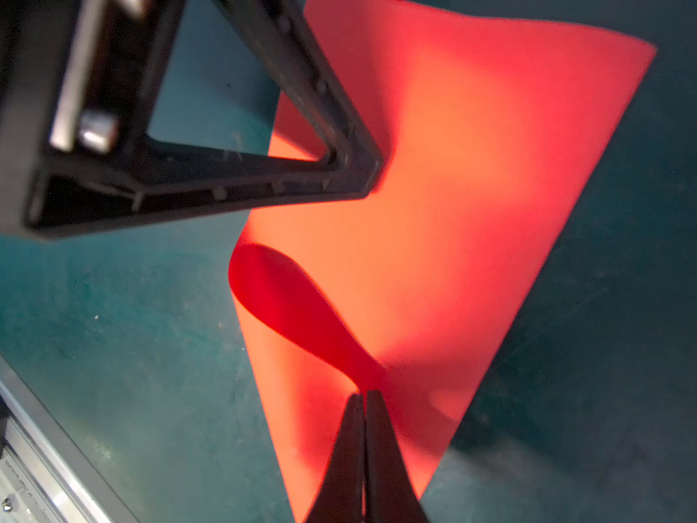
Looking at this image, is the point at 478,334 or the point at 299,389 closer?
the point at 478,334

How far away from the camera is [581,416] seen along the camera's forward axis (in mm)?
86

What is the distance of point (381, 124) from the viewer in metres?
0.09

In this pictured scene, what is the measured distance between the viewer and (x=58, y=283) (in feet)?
0.61

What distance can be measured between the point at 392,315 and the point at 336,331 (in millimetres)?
23

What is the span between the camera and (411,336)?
10.0 centimetres

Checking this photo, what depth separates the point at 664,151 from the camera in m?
0.07

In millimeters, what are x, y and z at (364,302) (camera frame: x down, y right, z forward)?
(13, 6, 105)

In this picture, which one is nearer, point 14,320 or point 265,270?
point 265,270

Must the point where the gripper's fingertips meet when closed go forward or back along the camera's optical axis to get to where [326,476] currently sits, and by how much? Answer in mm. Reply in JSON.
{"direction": "back", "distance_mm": 31}

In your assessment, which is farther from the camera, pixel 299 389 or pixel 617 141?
pixel 299 389

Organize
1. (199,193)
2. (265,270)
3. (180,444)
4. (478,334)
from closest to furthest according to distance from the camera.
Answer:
(199,193) → (478,334) → (265,270) → (180,444)

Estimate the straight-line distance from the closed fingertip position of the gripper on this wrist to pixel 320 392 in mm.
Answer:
24

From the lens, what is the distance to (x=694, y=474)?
7.8 cm

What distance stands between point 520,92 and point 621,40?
0.94 inches

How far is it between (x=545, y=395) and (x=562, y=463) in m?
0.02

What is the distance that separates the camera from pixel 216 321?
138mm

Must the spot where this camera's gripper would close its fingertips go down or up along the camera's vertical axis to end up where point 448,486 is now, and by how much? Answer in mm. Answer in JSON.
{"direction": "down", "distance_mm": 29}

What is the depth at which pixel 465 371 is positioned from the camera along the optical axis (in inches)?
3.77

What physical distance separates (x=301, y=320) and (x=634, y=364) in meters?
0.10

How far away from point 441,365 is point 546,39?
3.68 inches

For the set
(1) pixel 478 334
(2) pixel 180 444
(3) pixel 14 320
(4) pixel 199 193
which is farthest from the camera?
(3) pixel 14 320

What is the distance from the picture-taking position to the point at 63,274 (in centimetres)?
18.3

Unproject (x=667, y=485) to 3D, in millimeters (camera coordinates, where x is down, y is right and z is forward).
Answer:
(57, 87, 80)

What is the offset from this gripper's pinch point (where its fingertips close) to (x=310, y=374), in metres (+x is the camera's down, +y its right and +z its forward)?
(-0.004, -0.017, 0.019)

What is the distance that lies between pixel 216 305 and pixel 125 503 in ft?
0.50

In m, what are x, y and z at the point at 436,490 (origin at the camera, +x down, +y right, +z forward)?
(0.076, 0.032, 0.108)
